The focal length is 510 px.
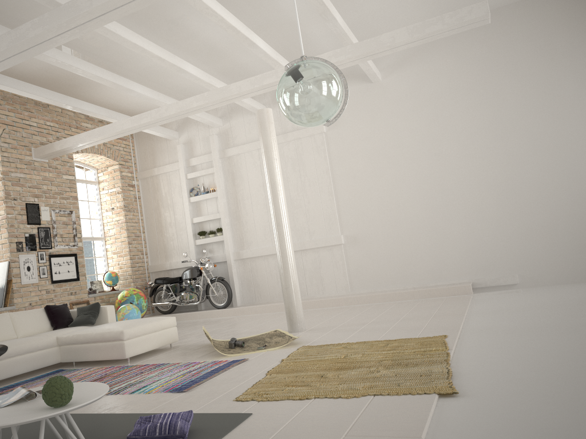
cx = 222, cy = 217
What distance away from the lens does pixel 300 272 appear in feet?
33.8

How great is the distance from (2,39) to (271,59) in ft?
13.5

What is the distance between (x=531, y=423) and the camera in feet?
8.29

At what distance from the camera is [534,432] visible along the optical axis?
2400 mm

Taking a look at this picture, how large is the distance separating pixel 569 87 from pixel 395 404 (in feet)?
25.1

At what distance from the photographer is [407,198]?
9.40m

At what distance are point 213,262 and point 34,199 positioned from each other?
13.0 feet

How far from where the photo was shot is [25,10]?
689cm

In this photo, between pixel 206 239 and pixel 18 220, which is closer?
pixel 18 220

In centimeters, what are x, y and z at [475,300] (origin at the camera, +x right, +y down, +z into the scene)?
(382, 127, 771)

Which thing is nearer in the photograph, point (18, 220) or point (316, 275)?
point (18, 220)

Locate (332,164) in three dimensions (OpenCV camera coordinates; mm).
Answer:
(2173, -1027, 10069)

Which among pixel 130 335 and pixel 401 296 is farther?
pixel 401 296

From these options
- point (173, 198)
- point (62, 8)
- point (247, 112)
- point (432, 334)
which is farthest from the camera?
point (173, 198)

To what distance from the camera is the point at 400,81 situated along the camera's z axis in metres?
9.51

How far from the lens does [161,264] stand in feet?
38.7

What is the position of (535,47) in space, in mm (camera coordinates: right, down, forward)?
(5226, -2835, 8512)

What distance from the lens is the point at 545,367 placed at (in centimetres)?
351

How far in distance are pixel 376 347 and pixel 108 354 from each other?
3123mm

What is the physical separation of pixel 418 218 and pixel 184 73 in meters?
4.91

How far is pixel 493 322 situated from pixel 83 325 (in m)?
5.24

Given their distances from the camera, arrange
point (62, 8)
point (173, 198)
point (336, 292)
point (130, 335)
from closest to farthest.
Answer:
point (62, 8)
point (130, 335)
point (336, 292)
point (173, 198)

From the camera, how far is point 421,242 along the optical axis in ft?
30.4
